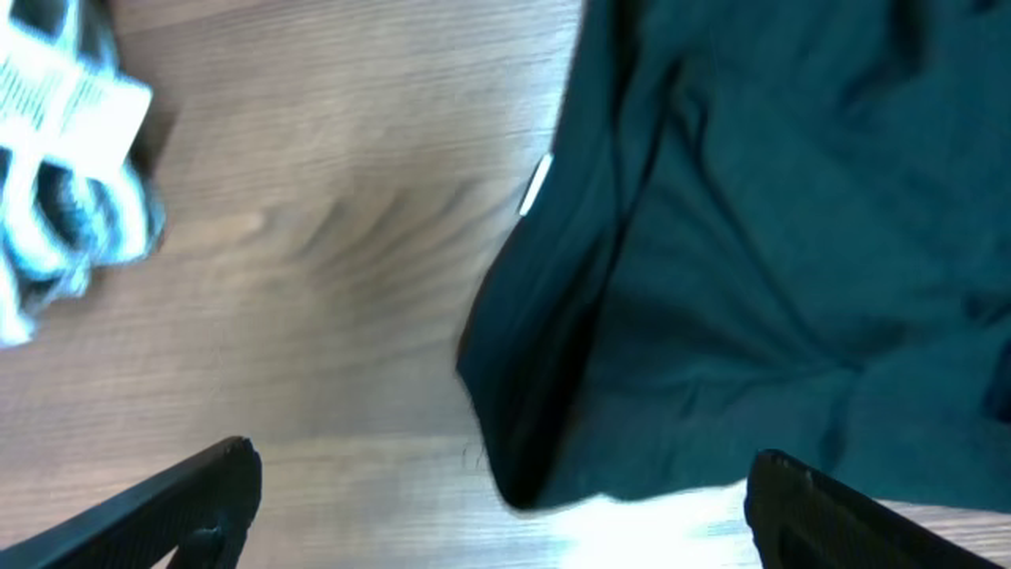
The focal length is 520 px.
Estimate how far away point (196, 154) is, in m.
0.237
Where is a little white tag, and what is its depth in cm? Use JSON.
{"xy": [71, 105], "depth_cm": 18.8}
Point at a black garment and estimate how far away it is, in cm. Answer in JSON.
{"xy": [743, 302], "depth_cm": 23.0}
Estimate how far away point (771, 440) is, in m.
0.234
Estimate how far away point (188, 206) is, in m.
0.242
